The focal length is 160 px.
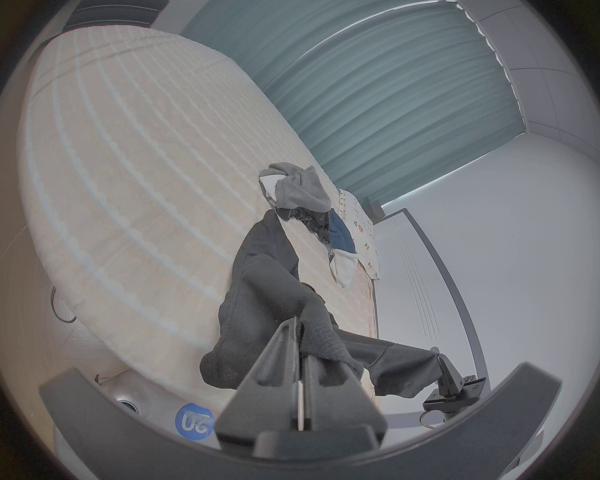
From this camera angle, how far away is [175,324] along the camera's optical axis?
17.2 cm

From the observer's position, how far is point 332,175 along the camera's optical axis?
1596 millimetres

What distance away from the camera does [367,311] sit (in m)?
0.742

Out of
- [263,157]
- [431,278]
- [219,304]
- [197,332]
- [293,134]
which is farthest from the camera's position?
[293,134]

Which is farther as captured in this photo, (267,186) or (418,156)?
(418,156)

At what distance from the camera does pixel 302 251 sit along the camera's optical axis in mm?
501

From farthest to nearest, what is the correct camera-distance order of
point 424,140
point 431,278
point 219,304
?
point 424,140 → point 431,278 → point 219,304

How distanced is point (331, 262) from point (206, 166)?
0.512 meters

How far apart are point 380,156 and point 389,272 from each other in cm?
113.5

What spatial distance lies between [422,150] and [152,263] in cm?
196.4

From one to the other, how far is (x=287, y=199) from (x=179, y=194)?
0.892 feet

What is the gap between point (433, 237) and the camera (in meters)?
0.885

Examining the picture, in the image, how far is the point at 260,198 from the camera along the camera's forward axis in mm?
440

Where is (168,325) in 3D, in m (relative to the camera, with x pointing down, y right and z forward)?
(0.115, -0.176, 0.164)

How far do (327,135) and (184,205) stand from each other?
152.3 centimetres

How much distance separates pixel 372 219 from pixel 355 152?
673mm

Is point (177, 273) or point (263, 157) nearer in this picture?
point (177, 273)

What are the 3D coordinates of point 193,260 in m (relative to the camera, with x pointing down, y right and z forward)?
(0.033, -0.173, 0.234)

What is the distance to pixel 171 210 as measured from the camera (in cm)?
22.8

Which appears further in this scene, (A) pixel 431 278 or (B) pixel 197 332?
(A) pixel 431 278

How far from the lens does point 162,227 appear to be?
0.208 meters

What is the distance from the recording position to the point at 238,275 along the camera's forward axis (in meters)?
0.264

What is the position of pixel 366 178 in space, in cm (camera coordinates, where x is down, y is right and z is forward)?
(-63.3, 69.7, 154.8)
